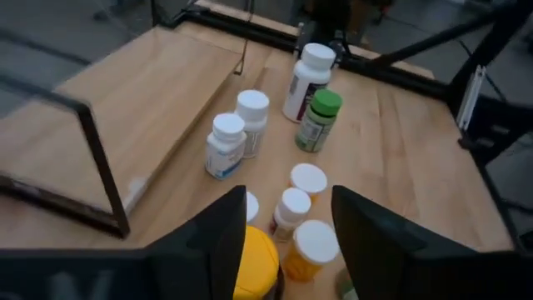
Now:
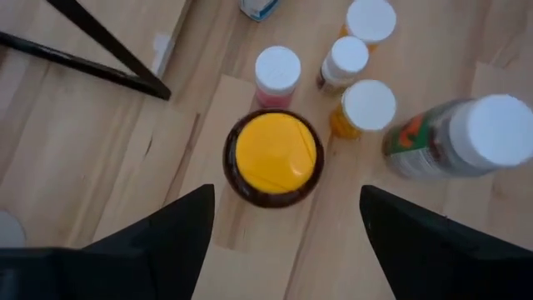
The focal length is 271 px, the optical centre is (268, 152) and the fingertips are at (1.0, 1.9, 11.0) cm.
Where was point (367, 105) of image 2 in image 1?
[316, 238]
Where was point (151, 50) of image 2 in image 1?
[126, 190]
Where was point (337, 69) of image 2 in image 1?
[288, 211]
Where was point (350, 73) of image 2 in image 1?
[298, 215]
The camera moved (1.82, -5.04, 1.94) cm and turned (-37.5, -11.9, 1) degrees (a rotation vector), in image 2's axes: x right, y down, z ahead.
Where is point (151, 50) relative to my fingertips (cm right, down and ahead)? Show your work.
Match in image 1: (126, 190)
Lens distortion: small
Without the rotation = (126, 190) rotated by (37.5, 11.9, -1) degrees = (179, 5)
Disparity in y = 5 - 50 = -45 px
Pixels from centre = 5 - 152 = -147 px
Depth = (focal length * move down - pixels from centre * move ahead) / disparity = (271 * (-5.04) - (-147) * 1.94) / (-45) = (-1365.84 - (-285.18)) / (-45) = -1080.66 / (-45) = 24.0 cm
Right of the camera = (x - centre x) * depth / focal length = (151 - 268) * 24.0 / 271 = -10.4 cm
Down from the camera = (y - centre y) * depth / focal length = (50 - 152) * 24.0 / 271 = -9.0 cm
Offset = (right, down, depth) - fingertips = (-10.4, -9.0, 24.0) - (1.0, 1.9, 11.0) = (-11.4, -10.9, 13.0) cm
Would the fingertips close on that exact spot? no
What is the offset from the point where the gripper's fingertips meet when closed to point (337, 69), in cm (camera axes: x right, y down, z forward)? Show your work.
Match in image 1: (288, 211)
Lens distortion: small
Without the rotation = (288, 211) rotated by (37.5, 11.9, -1) degrees = (352, 21)
Disparity in y = 21 - 69 = -48 px
Pixels from centre = 21 - 152 = -131 px
Depth = (focal length * move down - pixels from centre * move ahead) / disparity = (271 * (-5.04) - (-131) * 1.94) / (-48) = (-1365.84 - (-254.14)) / (-48) = -1111.7 / (-48) = 23.2 cm
Right of the camera = (x - centre x) * depth / focal length = (337 - 268) * 23.2 / 271 = 5.9 cm
Down from the camera = (y - centre y) * depth / focal length = (69 - 152) * 23.2 / 271 = -7.1 cm
Offset = (right, down, depth) - fingertips = (5.9, -7.1, 23.2) - (1.0, 1.9, 11.0) = (4.9, -9.0, 12.2) cm
Would the fingertips close on that exact spot? no
